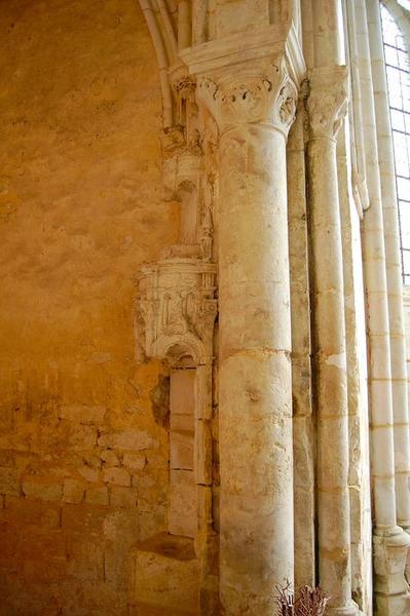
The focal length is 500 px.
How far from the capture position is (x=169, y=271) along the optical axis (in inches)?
134

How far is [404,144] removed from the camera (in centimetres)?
666

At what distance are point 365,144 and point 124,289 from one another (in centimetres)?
345

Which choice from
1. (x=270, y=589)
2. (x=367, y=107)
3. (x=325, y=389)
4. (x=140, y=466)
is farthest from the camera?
(x=367, y=107)

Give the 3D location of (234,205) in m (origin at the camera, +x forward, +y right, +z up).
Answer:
(3.00, 0.18, 0.61)

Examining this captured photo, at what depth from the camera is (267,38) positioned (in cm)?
303

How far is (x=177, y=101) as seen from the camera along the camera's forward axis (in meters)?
4.07

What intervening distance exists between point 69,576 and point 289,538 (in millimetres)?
2155

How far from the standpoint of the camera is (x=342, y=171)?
3641 millimetres

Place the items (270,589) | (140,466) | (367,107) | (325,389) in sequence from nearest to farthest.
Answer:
(270,589) → (325,389) → (140,466) → (367,107)

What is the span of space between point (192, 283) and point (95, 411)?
4.85 ft

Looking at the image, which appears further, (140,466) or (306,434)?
(140,466)

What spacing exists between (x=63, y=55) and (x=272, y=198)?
3056 mm

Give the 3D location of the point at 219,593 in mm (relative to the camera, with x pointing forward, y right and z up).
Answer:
(2885, 83, -1644)

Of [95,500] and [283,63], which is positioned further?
[95,500]

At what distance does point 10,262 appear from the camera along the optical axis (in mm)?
4680

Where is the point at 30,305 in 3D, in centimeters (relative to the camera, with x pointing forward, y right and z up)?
(453, -157, 2)

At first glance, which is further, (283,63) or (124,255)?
(124,255)

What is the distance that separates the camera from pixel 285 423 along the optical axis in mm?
2848

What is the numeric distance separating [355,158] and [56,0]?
3.33 metres

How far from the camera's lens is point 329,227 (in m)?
3.37

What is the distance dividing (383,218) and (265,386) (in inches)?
145

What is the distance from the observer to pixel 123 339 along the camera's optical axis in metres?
4.04
